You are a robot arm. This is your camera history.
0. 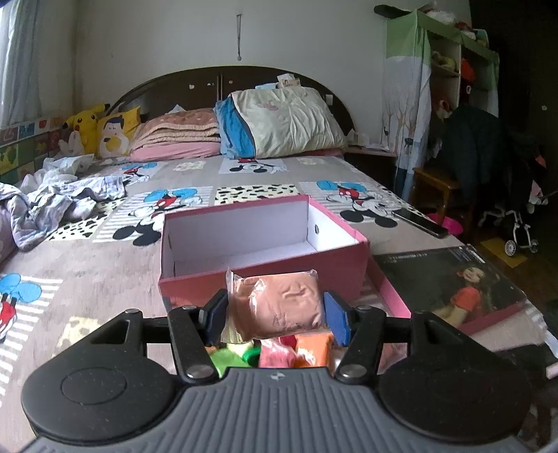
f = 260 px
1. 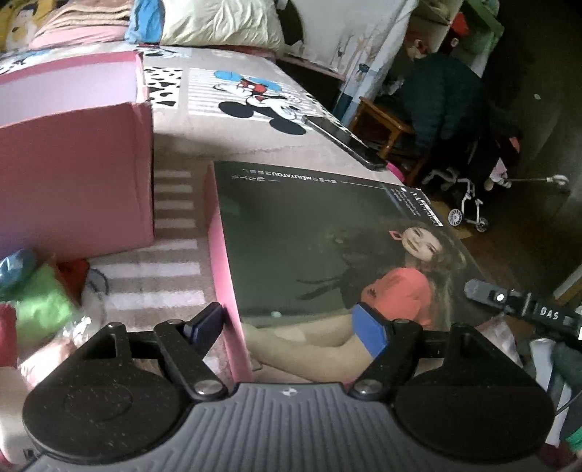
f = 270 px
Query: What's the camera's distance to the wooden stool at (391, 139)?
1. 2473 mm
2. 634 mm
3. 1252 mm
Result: 3.
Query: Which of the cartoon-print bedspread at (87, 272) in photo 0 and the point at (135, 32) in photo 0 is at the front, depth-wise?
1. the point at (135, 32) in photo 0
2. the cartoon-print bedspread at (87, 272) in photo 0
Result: 2.
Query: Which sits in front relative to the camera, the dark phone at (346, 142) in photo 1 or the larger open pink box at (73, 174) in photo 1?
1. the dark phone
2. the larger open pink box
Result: 2.
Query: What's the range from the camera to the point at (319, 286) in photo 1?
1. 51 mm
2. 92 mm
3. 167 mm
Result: 3.
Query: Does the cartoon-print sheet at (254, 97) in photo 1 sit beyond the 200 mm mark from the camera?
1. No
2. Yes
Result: 2.
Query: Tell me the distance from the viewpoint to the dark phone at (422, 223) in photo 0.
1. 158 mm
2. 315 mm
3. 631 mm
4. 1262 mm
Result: 3.
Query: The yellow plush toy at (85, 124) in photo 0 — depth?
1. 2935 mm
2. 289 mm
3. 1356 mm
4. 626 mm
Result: 3.
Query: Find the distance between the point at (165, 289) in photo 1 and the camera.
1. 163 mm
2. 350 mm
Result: 1.
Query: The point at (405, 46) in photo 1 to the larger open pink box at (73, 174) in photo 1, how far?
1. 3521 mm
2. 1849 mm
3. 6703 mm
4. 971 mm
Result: 2.
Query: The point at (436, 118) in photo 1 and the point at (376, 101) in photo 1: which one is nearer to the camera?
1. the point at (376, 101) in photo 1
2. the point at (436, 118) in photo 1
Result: 2.
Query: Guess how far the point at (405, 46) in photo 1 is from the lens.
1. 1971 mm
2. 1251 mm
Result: 2.
